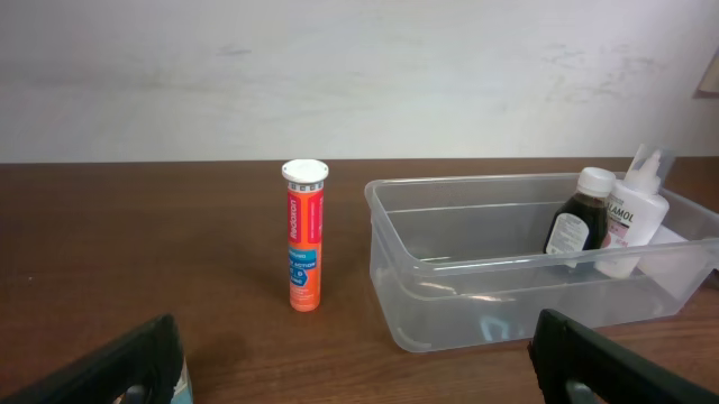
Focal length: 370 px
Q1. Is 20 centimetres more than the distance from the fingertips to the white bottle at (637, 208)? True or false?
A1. False.

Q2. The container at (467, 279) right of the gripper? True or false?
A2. True.

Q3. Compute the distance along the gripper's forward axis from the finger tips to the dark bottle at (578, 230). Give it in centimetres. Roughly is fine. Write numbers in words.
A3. Twenty-five centimetres.

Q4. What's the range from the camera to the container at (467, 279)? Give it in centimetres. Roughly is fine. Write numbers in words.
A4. Twenty-six centimetres.

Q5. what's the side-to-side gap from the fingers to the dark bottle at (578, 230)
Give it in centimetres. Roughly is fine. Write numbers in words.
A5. Right twenty-two centimetres.

